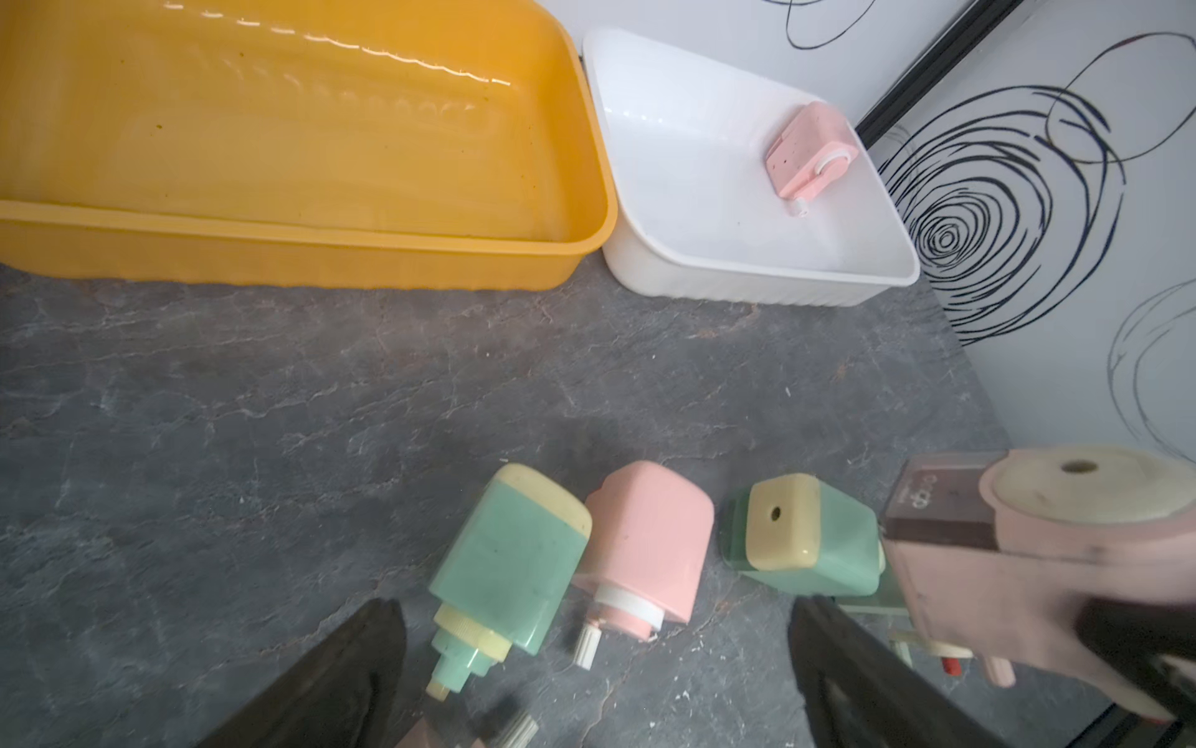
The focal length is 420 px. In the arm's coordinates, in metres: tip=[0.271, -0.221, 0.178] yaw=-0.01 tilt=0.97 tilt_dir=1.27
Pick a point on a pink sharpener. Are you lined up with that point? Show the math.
Pink sharpener: at (650, 510)
Going straight down, the gripper lands at: (506, 605)
Gap right in the image ≈ 0.071 m
Gap up in the image ≈ 0.041 m
Image right, in the arm's axes = (cos(yaw), sin(yaw)) = (cos(-0.01), sin(-0.01)) = (1.000, -0.010)
Image up, in the arm's axes = (-sin(yaw), cos(yaw)) = (0.010, 1.000)
Move = gap right × image right + gap up × image up = 0.071 × (1.000, -0.010) + 0.041 × (0.010, 1.000) = (0.071, 0.040) m
Target = tip + move = (0.271, -0.221) + (0.071, 0.040) = (0.342, -0.181) m
Distance to move = √(0.071² + 0.040²) = 0.081 m
Lined up (within 0.02 m)? 0.081 ≥ 0.02, so no
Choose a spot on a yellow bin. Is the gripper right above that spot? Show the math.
Yellow bin: at (351, 144)
Going straight down, the gripper lands at: (506, 605)
Gap right in the image ≈ -0.128 m
Gap up in the image ≈ 0.290 m
Image right, in the arm's axes = (cos(yaw), sin(yaw)) = (cos(-0.01), sin(-0.01)) = (1.000, -0.010)
Image up, in the arm's axes = (-sin(yaw), cos(yaw)) = (0.010, 1.000)
Move = gap right × image right + gap up × image up = -0.128 × (1.000, -0.010) + 0.290 × (0.010, 1.000) = (-0.125, 0.291) m
Target = tip + move = (0.271, -0.221) + (-0.125, 0.291) = (0.146, 0.070) m
Distance to move = √((-0.125)² + 0.291²) = 0.317 m
Lined up (within 0.02 m)? 0.317 ≥ 0.02, so no
